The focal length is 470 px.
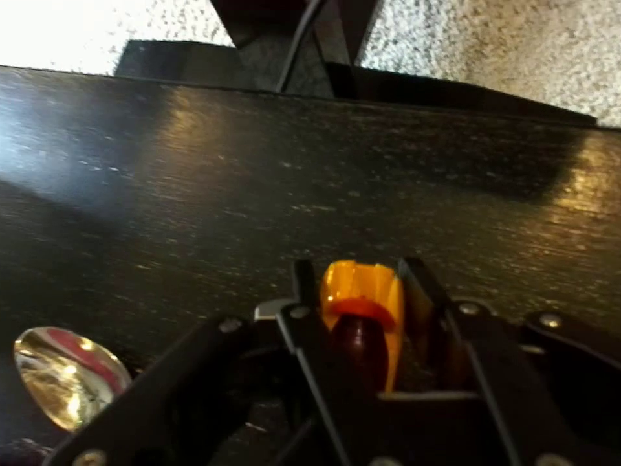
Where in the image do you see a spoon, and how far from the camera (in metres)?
(70, 378), 0.221 metres

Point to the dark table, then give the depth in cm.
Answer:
(218,194), 25.6 cm

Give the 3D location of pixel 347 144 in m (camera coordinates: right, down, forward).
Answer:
(0.018, -0.046, 0.247)

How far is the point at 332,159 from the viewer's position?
9.72 inches

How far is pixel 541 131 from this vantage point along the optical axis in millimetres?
227

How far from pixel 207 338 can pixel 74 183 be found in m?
0.212

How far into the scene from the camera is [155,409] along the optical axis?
8.9 centimetres

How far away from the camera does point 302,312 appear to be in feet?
0.417

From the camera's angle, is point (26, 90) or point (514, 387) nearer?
point (514, 387)

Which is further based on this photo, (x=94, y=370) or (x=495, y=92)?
(x=495, y=92)

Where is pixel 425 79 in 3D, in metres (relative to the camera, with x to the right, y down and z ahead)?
(0.130, -0.175, 0.555)

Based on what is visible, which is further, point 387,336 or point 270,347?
point 387,336

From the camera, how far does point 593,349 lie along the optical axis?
0.372 ft

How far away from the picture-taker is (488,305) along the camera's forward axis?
213mm

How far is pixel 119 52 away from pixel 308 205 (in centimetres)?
76.1

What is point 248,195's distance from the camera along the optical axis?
0.827ft

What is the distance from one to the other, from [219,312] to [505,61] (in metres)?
0.620

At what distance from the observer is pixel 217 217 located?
9.94 inches

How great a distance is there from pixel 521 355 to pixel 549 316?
0.028 meters
